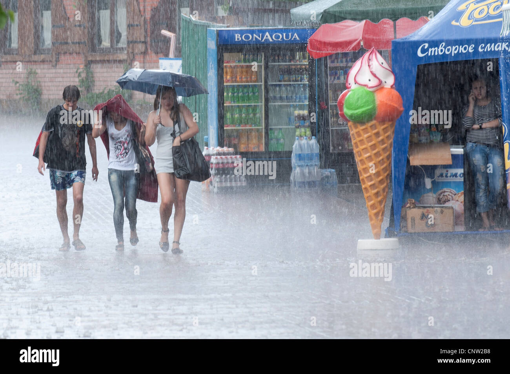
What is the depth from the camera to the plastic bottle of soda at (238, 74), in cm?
1543.8
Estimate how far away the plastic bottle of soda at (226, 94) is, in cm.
1547.7
